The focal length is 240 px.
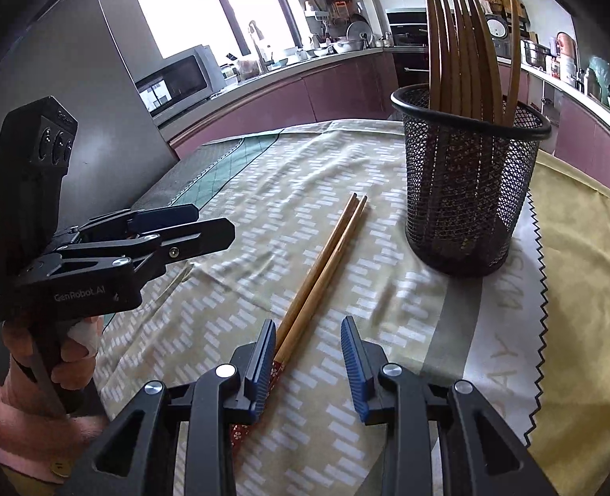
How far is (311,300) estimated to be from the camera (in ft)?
0.471

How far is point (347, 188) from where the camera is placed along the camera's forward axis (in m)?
0.220

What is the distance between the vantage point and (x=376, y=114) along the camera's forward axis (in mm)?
1766

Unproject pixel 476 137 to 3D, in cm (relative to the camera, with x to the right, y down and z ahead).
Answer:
(6.7, -4.5, 7.1)

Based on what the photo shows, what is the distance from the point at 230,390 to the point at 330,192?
0.619 ft

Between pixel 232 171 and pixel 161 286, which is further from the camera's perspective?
pixel 232 171

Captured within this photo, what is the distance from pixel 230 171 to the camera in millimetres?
326

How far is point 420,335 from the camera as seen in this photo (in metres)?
0.113

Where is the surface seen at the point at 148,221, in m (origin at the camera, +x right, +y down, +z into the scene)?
(-0.122, -0.023, 0.161)

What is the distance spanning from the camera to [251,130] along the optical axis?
812 mm

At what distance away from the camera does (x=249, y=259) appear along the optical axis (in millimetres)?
191

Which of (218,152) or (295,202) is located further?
(218,152)

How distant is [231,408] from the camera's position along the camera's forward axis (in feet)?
0.201

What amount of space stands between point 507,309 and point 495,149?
92 mm

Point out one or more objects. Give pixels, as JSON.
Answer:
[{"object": "black mesh holder", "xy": [468, 190]}]

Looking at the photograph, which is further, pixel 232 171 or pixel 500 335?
pixel 232 171

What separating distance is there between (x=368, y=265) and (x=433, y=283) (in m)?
0.044
